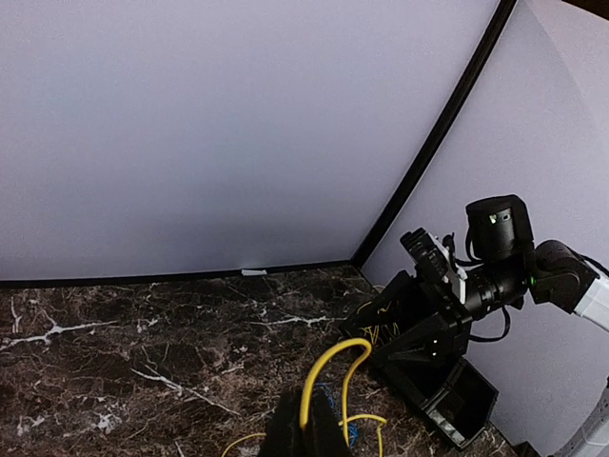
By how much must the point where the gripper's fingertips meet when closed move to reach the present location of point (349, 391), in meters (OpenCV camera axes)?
(0.094, 0.239, 0.446)

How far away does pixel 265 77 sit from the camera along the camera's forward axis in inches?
18.32

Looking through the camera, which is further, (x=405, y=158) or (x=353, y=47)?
(x=405, y=158)

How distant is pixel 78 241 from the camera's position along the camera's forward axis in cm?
45.2

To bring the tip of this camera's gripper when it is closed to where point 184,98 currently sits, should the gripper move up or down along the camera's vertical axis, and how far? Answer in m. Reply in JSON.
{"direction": "up", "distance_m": 0.239}

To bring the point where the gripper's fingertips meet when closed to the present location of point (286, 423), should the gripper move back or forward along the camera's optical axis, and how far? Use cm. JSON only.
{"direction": "back", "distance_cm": 2.1}

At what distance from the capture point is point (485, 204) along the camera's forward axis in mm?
320

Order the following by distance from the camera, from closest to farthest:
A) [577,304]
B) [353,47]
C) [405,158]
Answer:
[577,304]
[353,47]
[405,158]

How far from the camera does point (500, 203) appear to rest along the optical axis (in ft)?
1.002

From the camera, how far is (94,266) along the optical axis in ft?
1.636

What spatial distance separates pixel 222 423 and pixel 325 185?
50.9 centimetres

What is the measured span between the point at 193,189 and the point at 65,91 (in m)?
0.267

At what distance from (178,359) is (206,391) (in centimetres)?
6.8

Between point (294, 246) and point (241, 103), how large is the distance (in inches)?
15.54

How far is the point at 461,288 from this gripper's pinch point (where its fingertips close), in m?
0.273

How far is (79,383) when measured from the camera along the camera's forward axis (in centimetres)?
33.9

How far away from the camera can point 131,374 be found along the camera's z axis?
15.48 inches

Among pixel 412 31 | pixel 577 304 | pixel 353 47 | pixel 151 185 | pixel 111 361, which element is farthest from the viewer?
pixel 412 31

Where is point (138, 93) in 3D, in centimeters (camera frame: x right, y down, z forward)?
(-21.2, -18.2, 37.7)

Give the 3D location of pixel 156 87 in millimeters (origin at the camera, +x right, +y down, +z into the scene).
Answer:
(-189, -192, 385)

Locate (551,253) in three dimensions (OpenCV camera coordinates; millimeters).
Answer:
(292, 27, 295)

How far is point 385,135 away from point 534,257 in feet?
1.583

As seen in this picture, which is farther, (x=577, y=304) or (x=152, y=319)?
(x=152, y=319)

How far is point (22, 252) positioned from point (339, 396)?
0.589 meters

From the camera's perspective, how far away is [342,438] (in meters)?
0.065

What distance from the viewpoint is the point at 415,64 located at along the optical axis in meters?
0.607

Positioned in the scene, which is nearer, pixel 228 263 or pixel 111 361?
pixel 111 361
